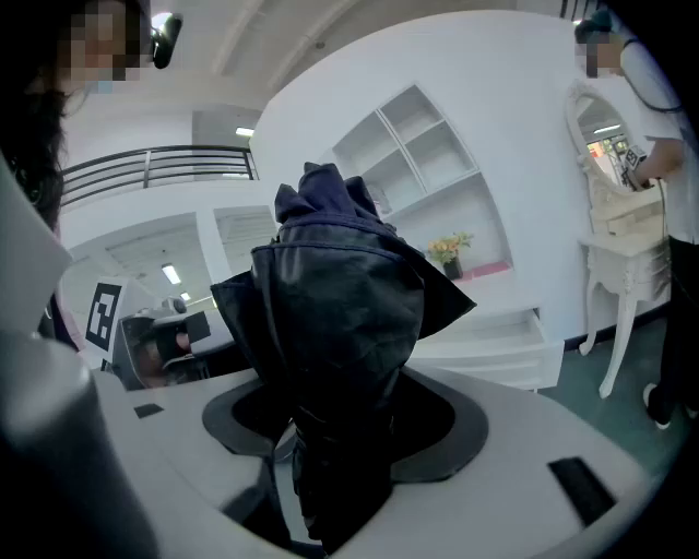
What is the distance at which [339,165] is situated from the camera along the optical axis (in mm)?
992

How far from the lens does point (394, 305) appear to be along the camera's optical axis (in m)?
0.08

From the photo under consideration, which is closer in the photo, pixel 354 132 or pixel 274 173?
pixel 354 132

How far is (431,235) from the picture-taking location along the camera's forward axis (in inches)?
39.98

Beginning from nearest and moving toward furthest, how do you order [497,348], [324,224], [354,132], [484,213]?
[324,224] → [497,348] → [484,213] → [354,132]

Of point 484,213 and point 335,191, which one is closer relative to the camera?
point 335,191

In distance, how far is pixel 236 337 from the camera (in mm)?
68

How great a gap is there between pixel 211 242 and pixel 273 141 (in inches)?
58.36

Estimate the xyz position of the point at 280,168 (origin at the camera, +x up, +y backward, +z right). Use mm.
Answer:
(1363, -1719, -834)

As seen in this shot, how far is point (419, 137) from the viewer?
679mm

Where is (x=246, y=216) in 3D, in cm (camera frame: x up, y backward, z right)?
(92.1, -210.2, -148.4)

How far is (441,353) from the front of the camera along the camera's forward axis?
0.63 m

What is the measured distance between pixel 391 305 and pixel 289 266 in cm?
5.1

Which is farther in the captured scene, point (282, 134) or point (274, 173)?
point (274, 173)

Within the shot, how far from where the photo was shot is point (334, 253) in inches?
2.85

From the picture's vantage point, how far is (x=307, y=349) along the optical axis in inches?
2.89

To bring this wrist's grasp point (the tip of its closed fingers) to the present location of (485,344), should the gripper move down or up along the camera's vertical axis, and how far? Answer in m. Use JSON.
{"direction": "down", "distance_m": 0.194}

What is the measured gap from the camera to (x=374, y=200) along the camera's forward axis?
1.01m

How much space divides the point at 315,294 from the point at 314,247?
0.82 inches

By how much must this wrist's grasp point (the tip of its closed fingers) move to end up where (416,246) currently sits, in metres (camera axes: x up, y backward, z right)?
(0.291, -0.996, 0.486)

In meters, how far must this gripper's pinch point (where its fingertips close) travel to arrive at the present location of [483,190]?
1.11

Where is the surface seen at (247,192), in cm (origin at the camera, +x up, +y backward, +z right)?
(117.8, -188.0, -136.1)

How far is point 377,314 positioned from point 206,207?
233.1cm

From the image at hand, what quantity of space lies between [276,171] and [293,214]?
2314mm

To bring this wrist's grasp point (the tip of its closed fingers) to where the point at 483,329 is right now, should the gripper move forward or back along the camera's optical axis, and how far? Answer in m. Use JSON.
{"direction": "forward", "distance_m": 0.402}

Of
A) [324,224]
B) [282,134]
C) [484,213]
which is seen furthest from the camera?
[282,134]

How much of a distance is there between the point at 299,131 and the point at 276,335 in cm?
209.9
